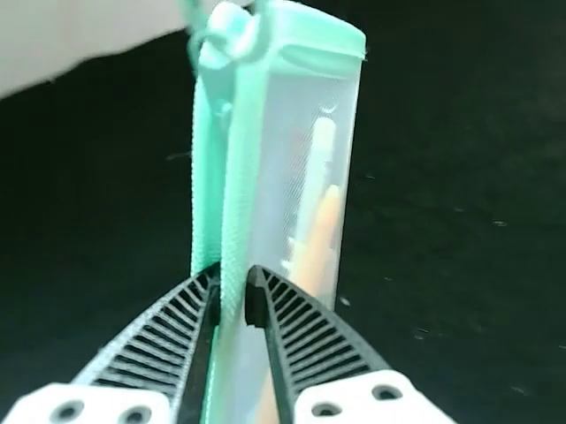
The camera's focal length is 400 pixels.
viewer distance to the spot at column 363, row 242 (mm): 290
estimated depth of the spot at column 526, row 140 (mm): 254
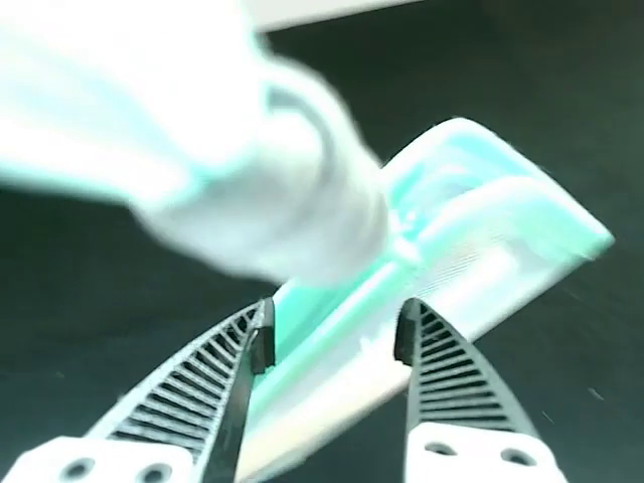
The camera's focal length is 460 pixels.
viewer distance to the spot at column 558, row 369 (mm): 266
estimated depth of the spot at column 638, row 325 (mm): 257
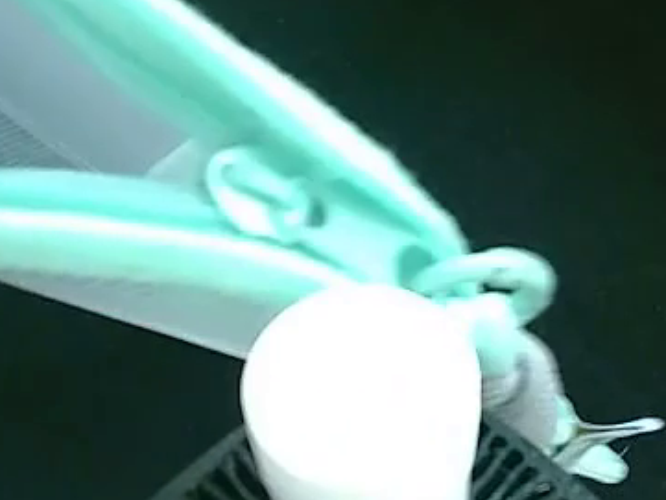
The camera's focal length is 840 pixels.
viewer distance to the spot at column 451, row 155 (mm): 360
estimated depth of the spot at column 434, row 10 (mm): 400
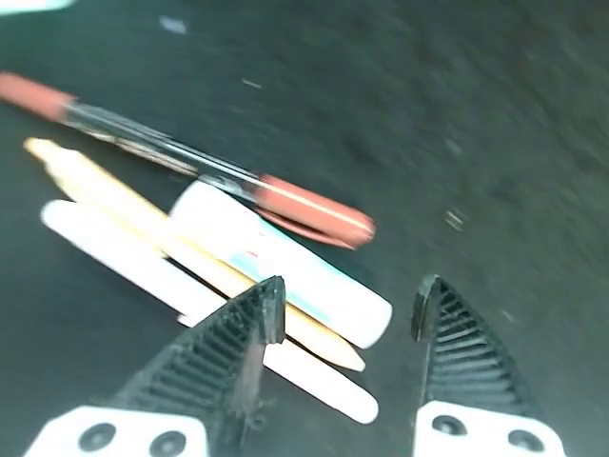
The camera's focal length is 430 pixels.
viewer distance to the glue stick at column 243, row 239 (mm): 179
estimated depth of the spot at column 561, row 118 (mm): 189
